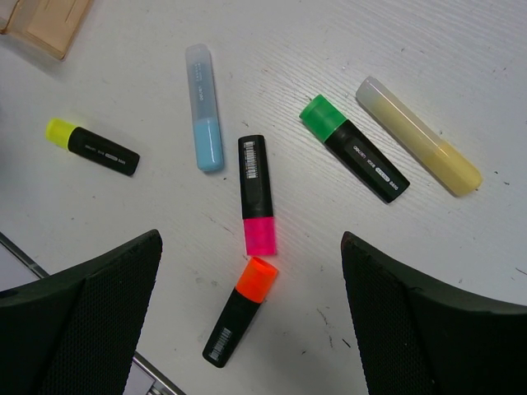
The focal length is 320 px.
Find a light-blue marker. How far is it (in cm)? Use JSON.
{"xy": [204, 108], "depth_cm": 29.3}
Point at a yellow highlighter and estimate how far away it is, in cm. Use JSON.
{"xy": [92, 146], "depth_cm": 31.9}
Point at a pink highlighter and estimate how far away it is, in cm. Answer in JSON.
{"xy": [255, 193], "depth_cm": 28.0}
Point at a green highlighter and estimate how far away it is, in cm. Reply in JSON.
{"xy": [355, 148], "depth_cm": 26.1}
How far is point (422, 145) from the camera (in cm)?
24.8
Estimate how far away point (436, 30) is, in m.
0.26
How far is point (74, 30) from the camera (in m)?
0.34
